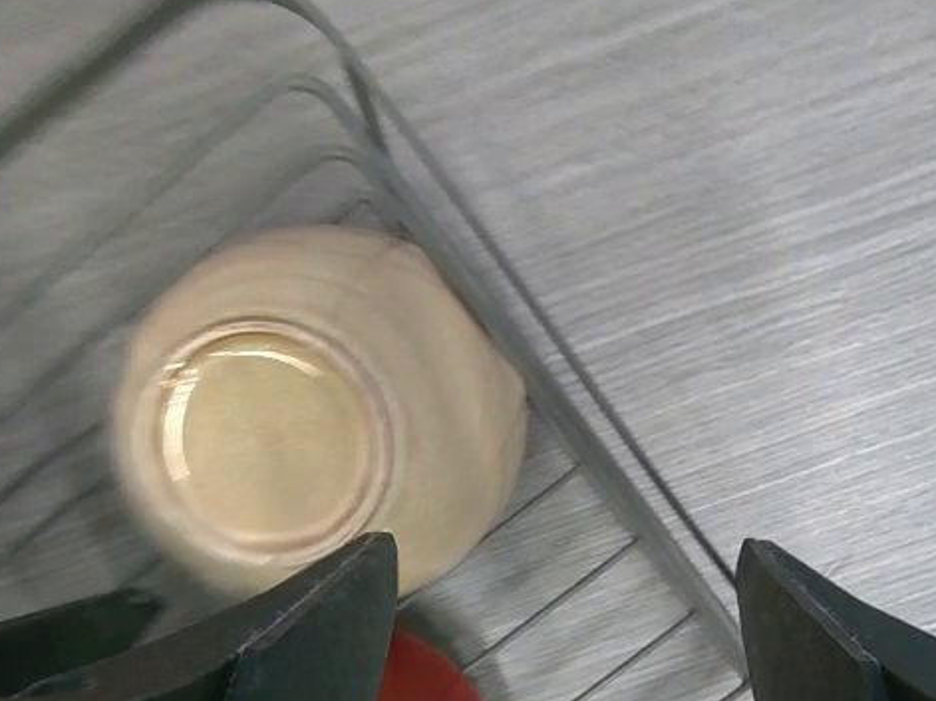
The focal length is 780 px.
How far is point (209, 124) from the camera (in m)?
0.250
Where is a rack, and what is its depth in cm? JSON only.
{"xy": [589, 624], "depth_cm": 27.4}
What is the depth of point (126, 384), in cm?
17.7
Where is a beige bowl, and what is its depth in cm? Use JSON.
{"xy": [316, 398], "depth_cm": 17.8}
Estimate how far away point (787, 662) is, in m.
0.115
